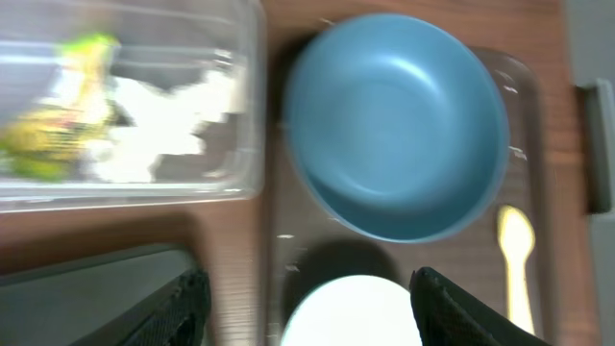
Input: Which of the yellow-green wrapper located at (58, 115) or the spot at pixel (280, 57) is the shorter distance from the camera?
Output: the yellow-green wrapper located at (58, 115)
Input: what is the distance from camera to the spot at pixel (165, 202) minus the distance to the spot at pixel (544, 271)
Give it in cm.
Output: roughly -5.0 centimetres
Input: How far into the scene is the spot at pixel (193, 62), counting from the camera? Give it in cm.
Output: roughly 28.9 centimetres
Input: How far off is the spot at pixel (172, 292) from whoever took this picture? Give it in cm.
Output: roughly 7.4 centimetres
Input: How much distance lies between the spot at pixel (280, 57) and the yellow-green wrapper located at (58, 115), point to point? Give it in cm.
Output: roughly 19.1 centimetres
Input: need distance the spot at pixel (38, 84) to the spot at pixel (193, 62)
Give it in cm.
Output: roughly 13.0 centimetres
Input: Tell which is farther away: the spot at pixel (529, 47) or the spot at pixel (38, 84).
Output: the spot at pixel (529, 47)
